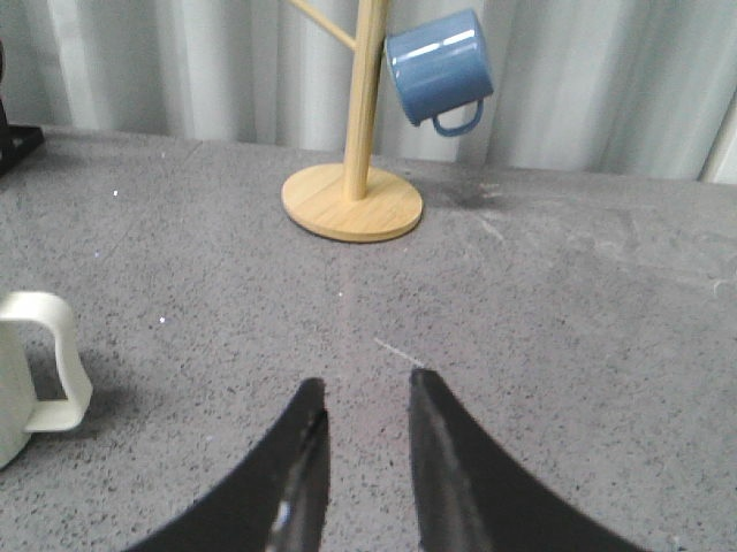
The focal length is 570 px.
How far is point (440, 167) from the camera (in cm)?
61.0
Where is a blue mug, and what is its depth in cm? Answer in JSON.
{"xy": [438, 69], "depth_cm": 40.8}
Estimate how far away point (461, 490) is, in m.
0.073
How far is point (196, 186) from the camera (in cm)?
52.7
